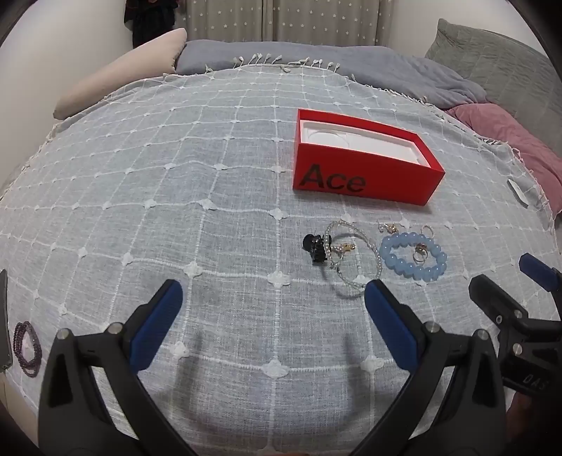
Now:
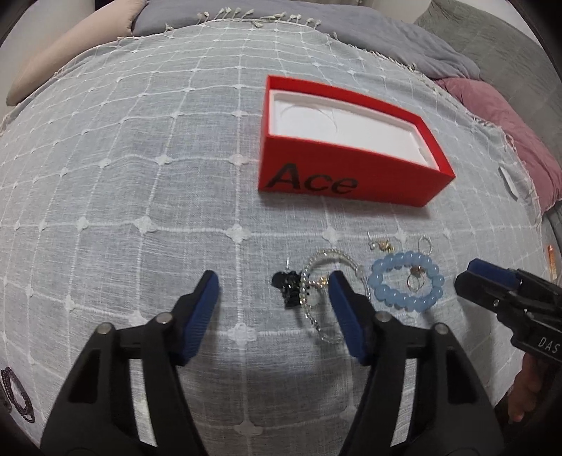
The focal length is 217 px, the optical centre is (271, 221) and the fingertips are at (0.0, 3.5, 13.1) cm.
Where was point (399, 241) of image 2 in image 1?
[403, 227]
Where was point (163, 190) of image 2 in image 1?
[221, 186]
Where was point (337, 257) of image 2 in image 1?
[352, 232]
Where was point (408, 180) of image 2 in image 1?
[405, 180]
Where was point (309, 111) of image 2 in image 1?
[329, 135]
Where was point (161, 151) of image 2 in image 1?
[218, 161]
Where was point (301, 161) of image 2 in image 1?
[323, 162]
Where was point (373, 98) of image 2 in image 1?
[380, 123]
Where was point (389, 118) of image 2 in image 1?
[393, 138]
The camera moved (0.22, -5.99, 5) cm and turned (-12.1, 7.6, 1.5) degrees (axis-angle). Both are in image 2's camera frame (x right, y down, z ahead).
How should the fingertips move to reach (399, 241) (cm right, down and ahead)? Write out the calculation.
In image 1: (403, 227)
Lens distortion: noticeable, but triangulation still works here
With the camera's turn undone = (403, 227) rotated by (12.1, -7.6, -1.5) degrees = (368, 179)
Disparity in y = 179 − 241 = -62 px
Pixels from centre = 179 − 221 = -42 px
Depth = (focal length × move down − pixels from centre × move ahead) ÷ disparity = (217 × (-5.99) − (-42) × 5) ÷ (-62) = (-1299.83 − (-210)) ÷ (-62) = -1089.83 ÷ (-62) = 17.6 cm
Right of the camera ≈ 11.8 cm
Down from the camera ≈ 1.9 cm
Offset = (right, down, depth) − fingertips = (11.8, 1.9, 17.6) − (0.0, 3.5, 13.1) = (11.8, -1.6, 4.5) cm
Is that point where the fingertips would close? no
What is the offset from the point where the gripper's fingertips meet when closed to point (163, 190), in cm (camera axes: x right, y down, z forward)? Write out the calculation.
In image 1: (221, 186)
Lens distortion: noticeable, but triangulation still works here
With the camera's turn undone = (221, 186) rotated by (12.1, -7.6, -1.5) degrees = (184, 136)
Disparity in y = 136 − 190 = -54 px
Pixels from centre = 136 − 221 = -85 px
Depth = (focal length × move down − pixels from centre × move ahead) ÷ disparity = (217 × (-5.99) − (-85) × 5) ÷ (-54) = (-1299.83 − (-425)) ÷ (-54) = -874.83 ÷ (-54) = 16.2 cm
Right of the camera ≈ -9.0 cm
Down from the camera ≈ -2.5 cm
Offset = (right, down, depth) − fingertips = (-9.0, -2.5, 16.2) − (0.0, 3.5, 13.1) = (-9.0, -6.0, 3.1) cm
Is that point where the fingertips would close? no
